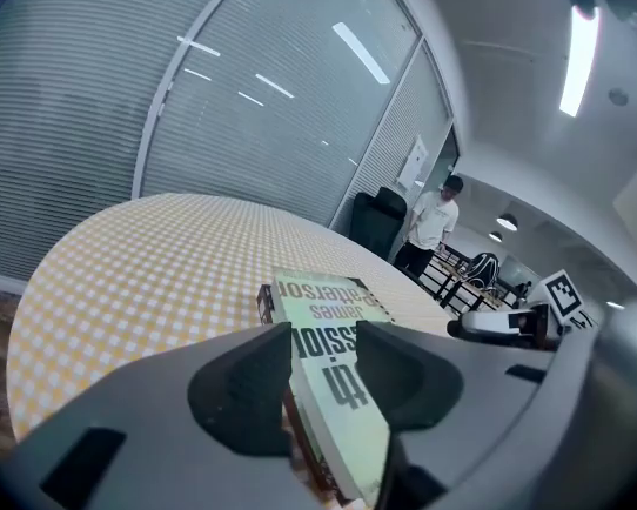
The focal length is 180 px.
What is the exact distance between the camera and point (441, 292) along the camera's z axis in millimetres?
2409

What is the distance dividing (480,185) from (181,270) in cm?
340.1

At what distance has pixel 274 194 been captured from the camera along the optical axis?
86.2cm

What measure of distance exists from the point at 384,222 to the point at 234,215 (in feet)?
3.576

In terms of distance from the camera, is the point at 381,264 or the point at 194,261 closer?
the point at 194,261

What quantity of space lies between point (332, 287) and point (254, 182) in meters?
0.716

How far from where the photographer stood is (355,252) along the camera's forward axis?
2.389 ft

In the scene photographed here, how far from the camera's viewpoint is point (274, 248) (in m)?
0.444

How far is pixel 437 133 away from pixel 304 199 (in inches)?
64.86

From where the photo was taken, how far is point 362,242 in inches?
49.95

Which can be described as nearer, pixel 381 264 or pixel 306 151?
pixel 381 264

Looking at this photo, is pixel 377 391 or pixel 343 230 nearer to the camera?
pixel 377 391

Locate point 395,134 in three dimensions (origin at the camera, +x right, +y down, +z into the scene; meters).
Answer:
(0.574, -0.882, 1.077)

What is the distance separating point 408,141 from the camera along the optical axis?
1195 mm

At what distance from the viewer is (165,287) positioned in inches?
7.70

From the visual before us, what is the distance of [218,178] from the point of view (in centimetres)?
66.1

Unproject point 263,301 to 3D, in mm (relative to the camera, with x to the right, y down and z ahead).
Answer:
(-73, 63, 231)
